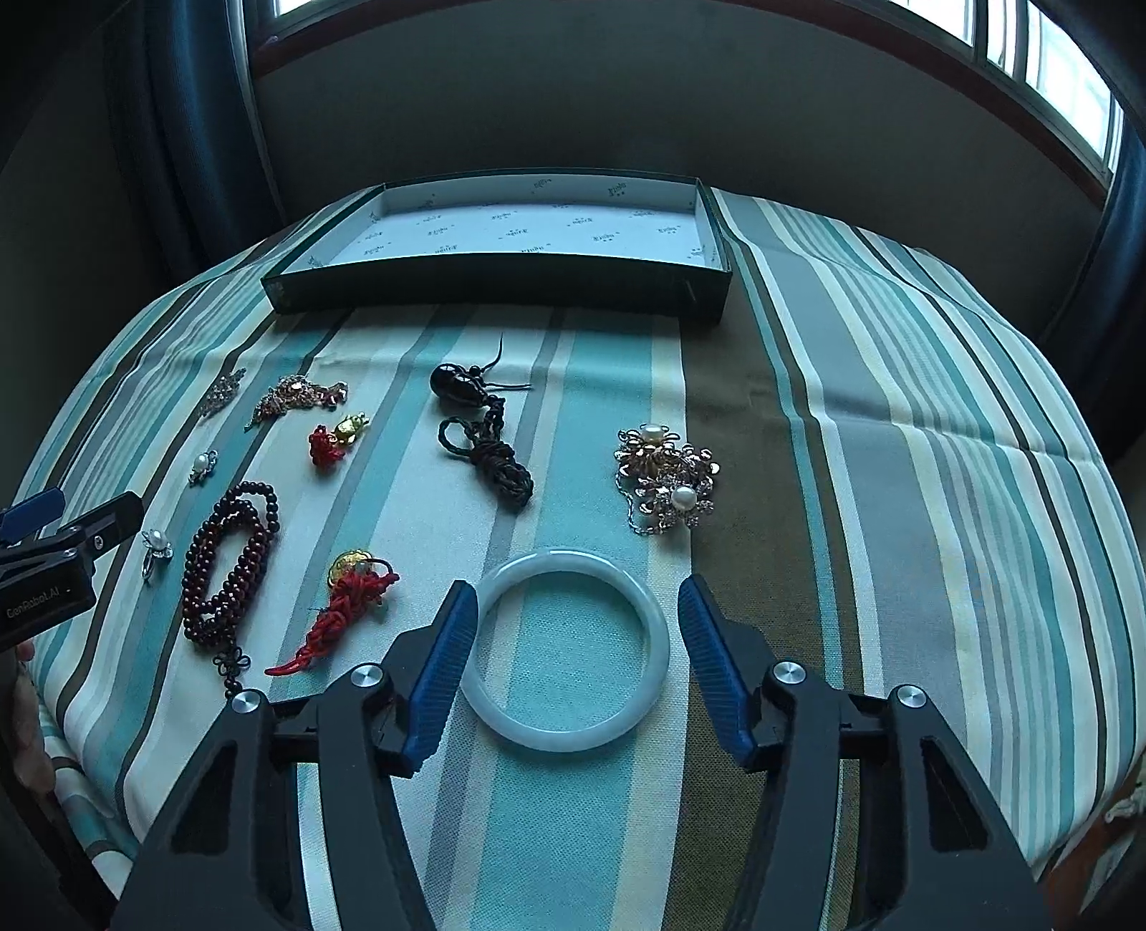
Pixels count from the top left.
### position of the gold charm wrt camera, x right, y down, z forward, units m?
(-0.082, 0.046, 0.135)

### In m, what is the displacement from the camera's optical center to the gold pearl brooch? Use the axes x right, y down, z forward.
(0.036, -0.003, 0.170)

